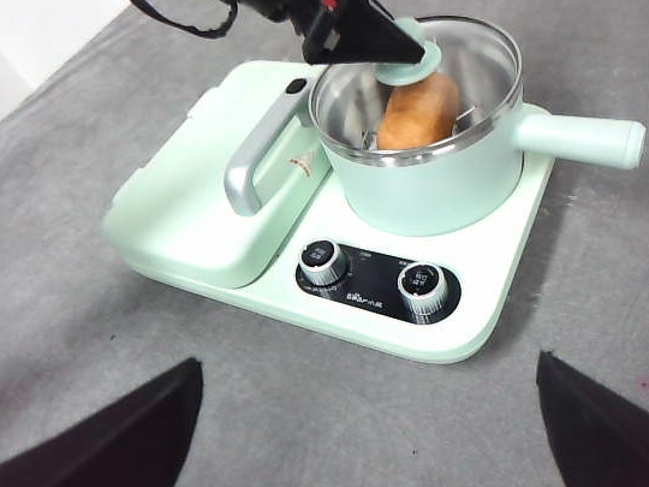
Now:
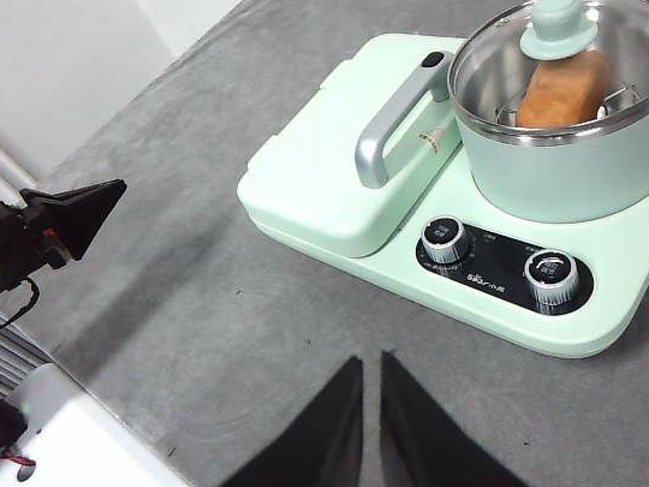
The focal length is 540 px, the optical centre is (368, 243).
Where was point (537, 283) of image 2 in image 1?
[410, 295]
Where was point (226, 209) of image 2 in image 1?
[94, 249]
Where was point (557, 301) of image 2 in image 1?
[430, 310]
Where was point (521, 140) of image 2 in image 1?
[384, 161]
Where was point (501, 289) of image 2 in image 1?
[379, 304]
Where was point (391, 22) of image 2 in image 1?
[258, 49]
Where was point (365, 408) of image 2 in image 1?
[257, 441]
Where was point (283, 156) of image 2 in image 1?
[150, 190]
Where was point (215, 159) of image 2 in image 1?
[79, 197]
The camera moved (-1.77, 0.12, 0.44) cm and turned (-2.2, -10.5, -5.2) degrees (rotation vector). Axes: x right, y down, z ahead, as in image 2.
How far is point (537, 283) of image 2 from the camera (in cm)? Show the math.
Match in image 1: (410, 295)
Lens distortion: small
Without the rotation = (410, 295) rotated by (2.2, 10.5, 5.2) degrees = (508, 284)
Disparity in x = 508 - 537 = -29 px
Pixels from centre = 508 - 368 = 140 px
Depth = (focal length * move right - pixels from centre * move ahead) / disparity = (540 * (-1.77) - 140 * 0.44) / (-29) = (-955.8 - 61.6) / (-29) = -1017.4 / (-29) = 35.1 cm
